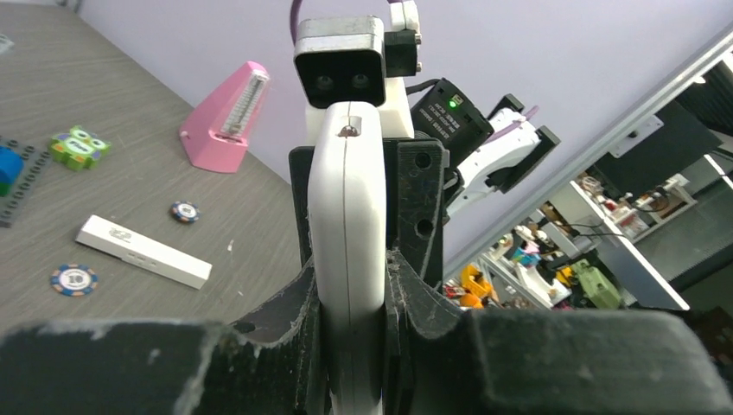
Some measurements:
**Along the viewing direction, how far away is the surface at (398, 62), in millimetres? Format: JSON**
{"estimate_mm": 192}

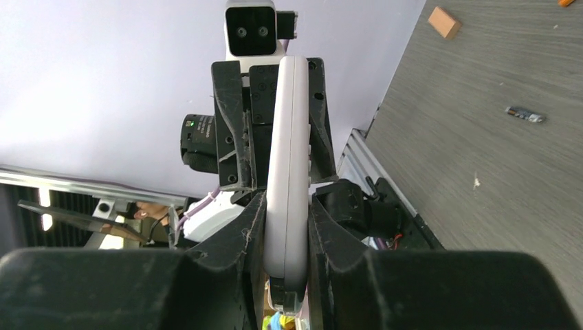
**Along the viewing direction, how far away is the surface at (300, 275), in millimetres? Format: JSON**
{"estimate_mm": 100}

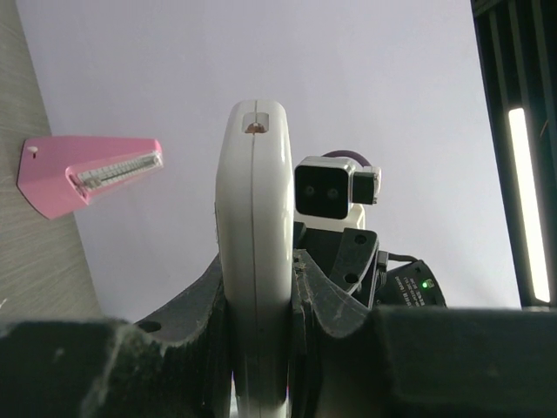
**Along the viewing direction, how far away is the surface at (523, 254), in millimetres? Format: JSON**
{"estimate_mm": 2534}

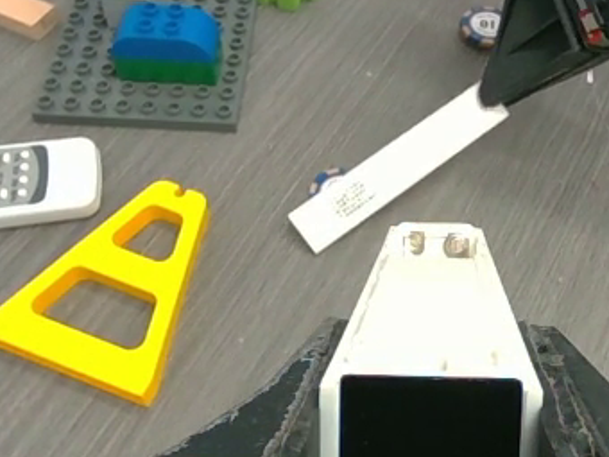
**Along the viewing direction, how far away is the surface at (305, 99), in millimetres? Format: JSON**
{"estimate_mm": 544}

